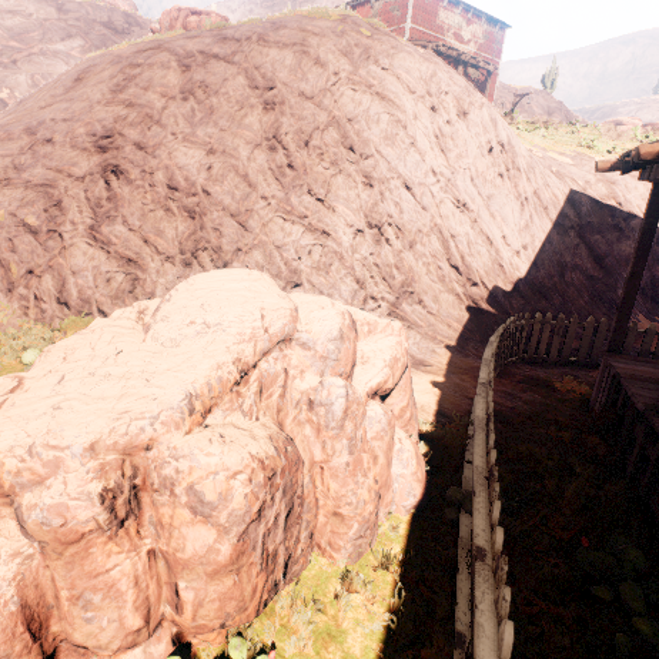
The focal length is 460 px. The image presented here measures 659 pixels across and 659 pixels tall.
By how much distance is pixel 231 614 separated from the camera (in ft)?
8.53

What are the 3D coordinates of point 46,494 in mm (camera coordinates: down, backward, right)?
(904, -2355, -1558)

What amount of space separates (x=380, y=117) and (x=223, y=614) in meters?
11.9

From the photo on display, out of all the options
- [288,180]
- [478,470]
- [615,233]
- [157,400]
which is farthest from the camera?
[615,233]

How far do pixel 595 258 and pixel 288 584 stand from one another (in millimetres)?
12987

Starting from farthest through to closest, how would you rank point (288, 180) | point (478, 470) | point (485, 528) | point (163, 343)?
point (288, 180)
point (478, 470)
point (163, 343)
point (485, 528)

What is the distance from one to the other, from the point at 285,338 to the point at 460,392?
15.1 feet

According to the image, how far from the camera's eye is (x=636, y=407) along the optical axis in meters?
5.43

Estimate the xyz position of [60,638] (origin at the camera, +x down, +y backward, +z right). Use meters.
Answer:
(1.83, -2.55, -1.60)

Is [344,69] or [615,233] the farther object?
[615,233]

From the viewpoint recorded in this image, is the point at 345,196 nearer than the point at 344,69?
Yes

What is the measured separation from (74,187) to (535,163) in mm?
12161

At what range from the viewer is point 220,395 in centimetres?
317

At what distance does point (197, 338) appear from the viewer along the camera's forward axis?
11.6 ft

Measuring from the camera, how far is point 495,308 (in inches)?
431

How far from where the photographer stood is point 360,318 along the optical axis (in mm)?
5358

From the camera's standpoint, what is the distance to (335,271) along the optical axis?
10.1 metres

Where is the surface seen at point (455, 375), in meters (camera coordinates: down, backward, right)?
(0.83, -8.40, 2.20)

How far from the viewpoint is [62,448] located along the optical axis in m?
2.45

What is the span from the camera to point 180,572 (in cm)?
256

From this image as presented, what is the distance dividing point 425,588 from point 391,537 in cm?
66

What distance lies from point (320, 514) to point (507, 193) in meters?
11.0

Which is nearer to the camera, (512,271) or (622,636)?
(622,636)
